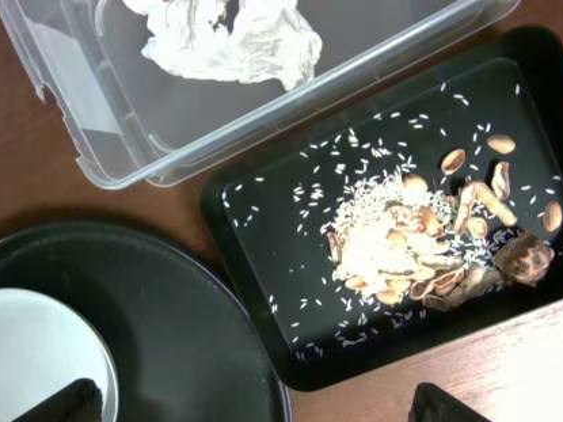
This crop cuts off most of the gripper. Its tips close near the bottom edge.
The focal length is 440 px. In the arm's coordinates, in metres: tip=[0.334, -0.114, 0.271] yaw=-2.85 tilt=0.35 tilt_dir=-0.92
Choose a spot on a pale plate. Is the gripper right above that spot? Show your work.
Pale plate: at (19, 346)
Spot straight below the gripper: (296, 250)
Gap right in the picture ≈ -0.258 m
Gap up in the picture ≈ -0.097 m
Picture right, in the arm's axes = (cos(yaw), sin(yaw)) = (cos(-2.85), sin(-2.85)) = (-0.958, -0.287)
Picture up, in the arm's axes = (-sin(yaw), cos(yaw)) = (0.287, -0.958)
Move = gap right × picture right + gap up × picture up = -0.258 × (-0.958, -0.287) + (-0.097) × (0.287, -0.958) = (0.219, 0.167) m
New position = tip + move = (0.334, -0.114) + (0.219, 0.167) = (0.553, 0.053) m
Distance to move = √(0.219² + 0.167²) = 0.275 m
Lined up (within 0.02 m)? 0.275 ≥ 0.02, so no
